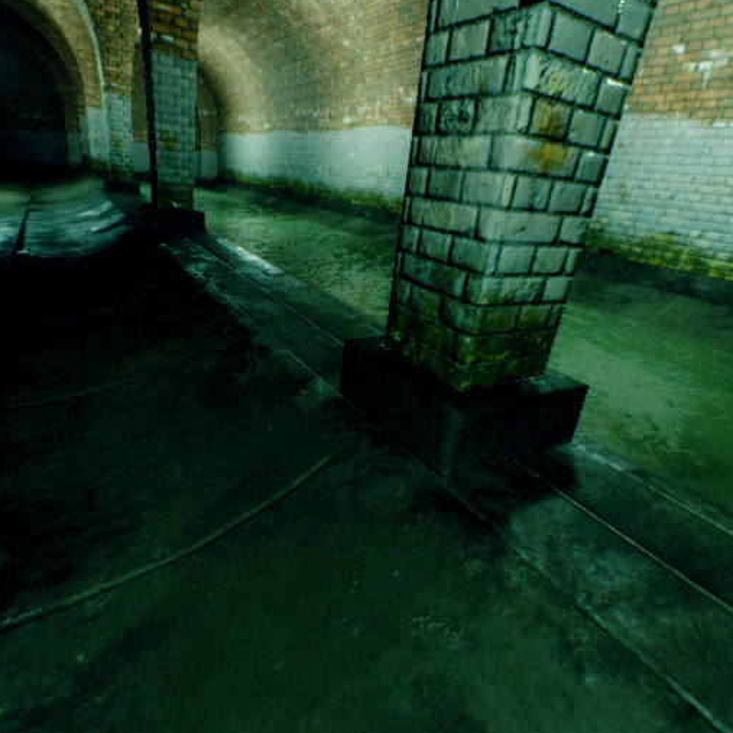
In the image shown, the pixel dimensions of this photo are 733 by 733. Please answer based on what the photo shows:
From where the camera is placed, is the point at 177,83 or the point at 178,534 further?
the point at 177,83

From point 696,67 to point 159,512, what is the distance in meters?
6.56

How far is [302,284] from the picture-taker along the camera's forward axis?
3.58 metres

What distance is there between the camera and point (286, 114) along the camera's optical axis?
13.0 metres

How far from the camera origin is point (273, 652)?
1108 mm

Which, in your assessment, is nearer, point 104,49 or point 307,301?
point 307,301

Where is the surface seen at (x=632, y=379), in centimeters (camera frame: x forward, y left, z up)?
(394, -218, -10)

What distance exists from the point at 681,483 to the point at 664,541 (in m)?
1.04

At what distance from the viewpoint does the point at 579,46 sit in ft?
3.87

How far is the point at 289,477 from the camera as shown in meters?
1.55

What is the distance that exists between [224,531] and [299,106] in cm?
1327

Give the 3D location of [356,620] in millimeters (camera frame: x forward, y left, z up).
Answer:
(1134, 28, -608)

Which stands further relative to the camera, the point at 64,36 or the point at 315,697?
the point at 64,36

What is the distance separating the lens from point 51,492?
1600 mm

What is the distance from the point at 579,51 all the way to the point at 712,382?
3782mm

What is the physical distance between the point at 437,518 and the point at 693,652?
572 millimetres

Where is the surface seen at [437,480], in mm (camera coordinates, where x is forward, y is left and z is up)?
(1415, -207, -340)

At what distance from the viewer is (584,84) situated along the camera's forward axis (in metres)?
1.24

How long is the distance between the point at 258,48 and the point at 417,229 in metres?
14.0

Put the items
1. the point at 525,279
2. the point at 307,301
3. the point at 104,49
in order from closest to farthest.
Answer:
the point at 525,279, the point at 307,301, the point at 104,49

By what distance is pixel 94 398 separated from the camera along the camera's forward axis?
2.17 metres

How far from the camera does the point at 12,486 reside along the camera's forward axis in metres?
1.61

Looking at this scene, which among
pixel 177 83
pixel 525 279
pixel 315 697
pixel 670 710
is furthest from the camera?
pixel 177 83
